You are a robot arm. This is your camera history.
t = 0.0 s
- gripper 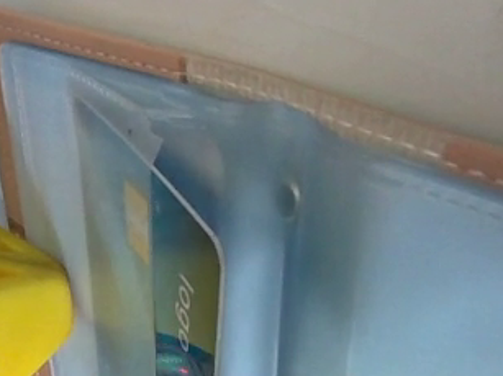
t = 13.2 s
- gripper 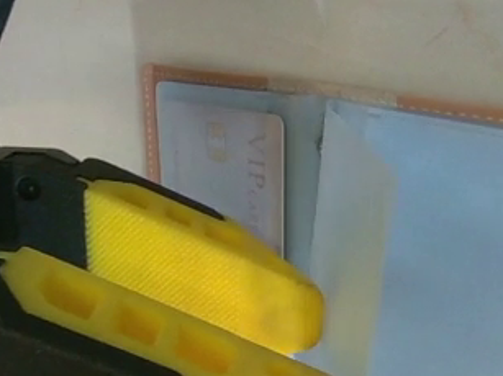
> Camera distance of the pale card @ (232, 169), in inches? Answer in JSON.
{"value_in": 7.6}
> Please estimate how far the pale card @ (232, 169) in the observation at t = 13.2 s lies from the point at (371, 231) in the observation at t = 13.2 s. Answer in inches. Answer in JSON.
{"value_in": 2.0}
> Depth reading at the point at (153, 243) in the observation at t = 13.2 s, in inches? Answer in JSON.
{"value_in": 5.9}
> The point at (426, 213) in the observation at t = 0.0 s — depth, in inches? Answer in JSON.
{"value_in": 3.0}
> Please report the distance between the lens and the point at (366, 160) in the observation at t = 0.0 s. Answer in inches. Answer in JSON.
{"value_in": 3.2}
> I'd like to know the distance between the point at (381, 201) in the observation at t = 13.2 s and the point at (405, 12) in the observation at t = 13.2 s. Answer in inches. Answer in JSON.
{"value_in": 1.7}
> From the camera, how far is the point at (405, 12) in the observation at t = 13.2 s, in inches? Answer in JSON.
{"value_in": 6.0}
